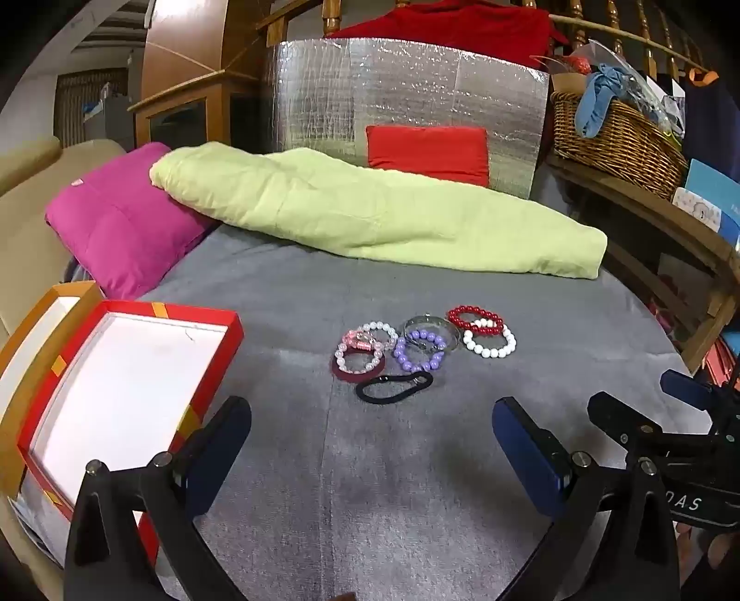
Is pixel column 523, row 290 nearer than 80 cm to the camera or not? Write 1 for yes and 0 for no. 1
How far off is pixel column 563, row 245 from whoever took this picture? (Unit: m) approximately 0.420 m
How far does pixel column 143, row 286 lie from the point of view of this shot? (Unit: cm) approximately 33.7 cm
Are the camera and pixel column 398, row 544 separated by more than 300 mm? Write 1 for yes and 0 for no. 0
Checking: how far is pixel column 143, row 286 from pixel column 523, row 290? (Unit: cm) approximately 59.7 cm
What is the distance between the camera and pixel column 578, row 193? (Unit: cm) approximately 80.0 cm
